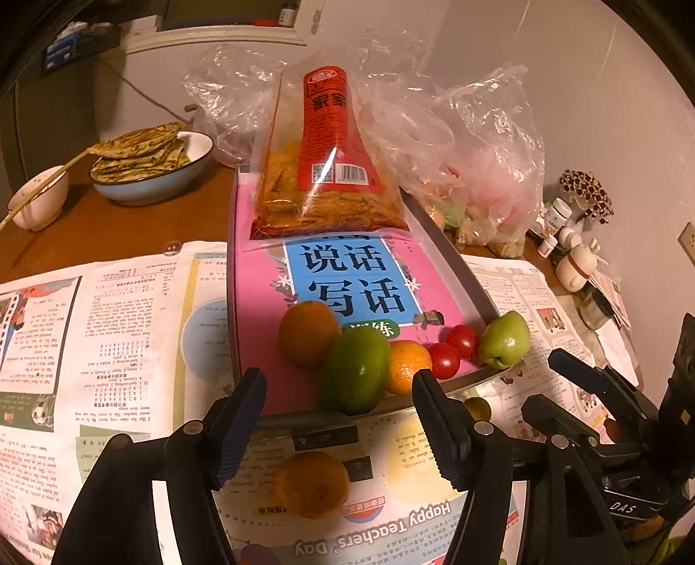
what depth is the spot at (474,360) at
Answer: 21.3 cm
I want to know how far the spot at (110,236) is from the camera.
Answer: 22.1 cm
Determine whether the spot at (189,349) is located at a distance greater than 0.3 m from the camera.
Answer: no
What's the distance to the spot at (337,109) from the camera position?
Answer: 25.4 cm
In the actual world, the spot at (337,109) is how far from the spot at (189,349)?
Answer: 26.8 cm
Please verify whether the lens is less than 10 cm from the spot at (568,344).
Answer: no
